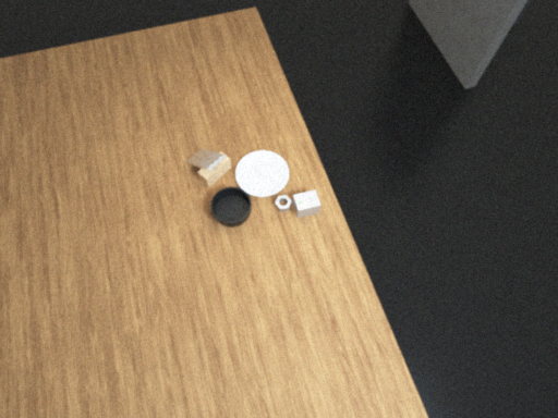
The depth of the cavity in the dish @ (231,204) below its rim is 3 cm.
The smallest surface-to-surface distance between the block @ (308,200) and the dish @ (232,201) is 11 cm.
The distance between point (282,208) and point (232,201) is 14 cm.
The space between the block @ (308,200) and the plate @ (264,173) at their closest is 5 cm.
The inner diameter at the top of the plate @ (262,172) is 15 cm.
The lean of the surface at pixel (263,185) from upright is 86 degrees.
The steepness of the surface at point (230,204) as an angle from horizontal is 0 degrees.
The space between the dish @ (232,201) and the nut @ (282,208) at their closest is 6 cm.
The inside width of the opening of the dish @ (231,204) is 10 cm.
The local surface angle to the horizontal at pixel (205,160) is 34 degrees.
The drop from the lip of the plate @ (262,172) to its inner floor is 1 cm.
